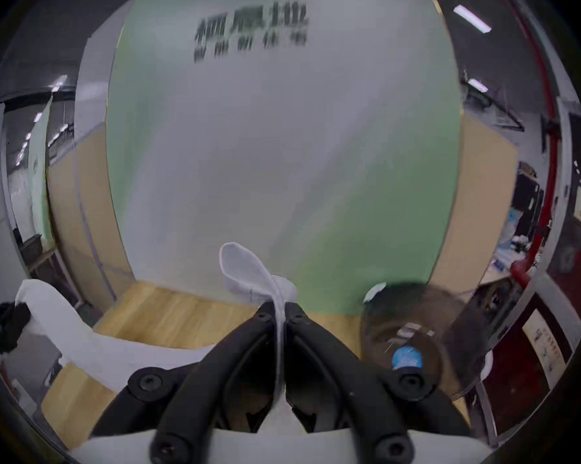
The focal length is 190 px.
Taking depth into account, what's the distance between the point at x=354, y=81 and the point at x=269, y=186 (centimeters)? Best guess: 31.9 cm.
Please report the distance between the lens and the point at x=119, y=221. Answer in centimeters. 48.3 cm, roughly.
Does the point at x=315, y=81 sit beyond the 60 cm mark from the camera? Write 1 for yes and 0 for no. 0
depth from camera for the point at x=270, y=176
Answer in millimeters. About 407 mm.
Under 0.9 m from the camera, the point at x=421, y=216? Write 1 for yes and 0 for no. 1
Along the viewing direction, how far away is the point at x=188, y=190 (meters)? Estimated at 0.431 m.
